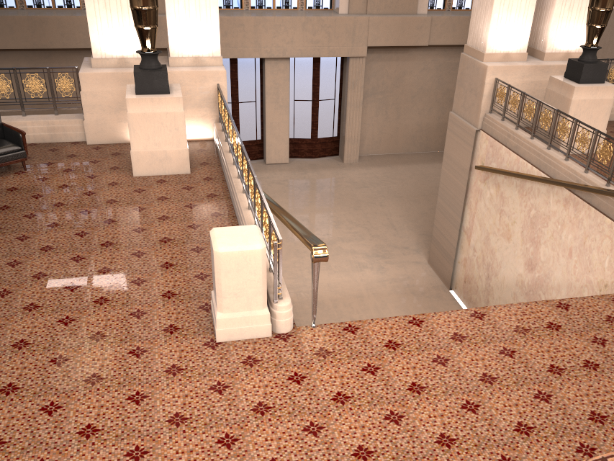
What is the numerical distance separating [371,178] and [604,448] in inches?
503

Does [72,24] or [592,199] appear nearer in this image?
[592,199]

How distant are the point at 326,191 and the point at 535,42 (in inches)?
251

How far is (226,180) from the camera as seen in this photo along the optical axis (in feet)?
26.1

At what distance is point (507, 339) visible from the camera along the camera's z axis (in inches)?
200

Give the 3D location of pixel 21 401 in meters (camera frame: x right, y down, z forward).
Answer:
(-1.96, 1.17, 4.29)

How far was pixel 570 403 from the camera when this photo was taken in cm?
438

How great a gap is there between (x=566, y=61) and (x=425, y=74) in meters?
7.35

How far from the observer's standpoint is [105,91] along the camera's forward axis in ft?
29.1

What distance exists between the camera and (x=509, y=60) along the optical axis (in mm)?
10206

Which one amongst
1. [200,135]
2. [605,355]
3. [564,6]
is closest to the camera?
[605,355]

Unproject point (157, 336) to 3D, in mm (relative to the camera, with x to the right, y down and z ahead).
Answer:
(-1188, 839, 5016)

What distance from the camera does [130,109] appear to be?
774cm

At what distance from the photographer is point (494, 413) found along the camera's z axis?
427 cm

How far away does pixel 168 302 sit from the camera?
546 centimetres

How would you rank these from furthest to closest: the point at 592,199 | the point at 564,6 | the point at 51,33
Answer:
the point at 51,33, the point at 564,6, the point at 592,199

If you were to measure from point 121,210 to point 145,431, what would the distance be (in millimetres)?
3594

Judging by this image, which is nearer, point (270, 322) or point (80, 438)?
point (80, 438)

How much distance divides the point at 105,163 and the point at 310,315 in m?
4.18

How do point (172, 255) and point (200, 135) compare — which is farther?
point (200, 135)

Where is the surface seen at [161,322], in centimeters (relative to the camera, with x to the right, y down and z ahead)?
(-120, 75, 519)

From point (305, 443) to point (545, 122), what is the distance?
21.0 ft

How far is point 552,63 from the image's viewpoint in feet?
33.4
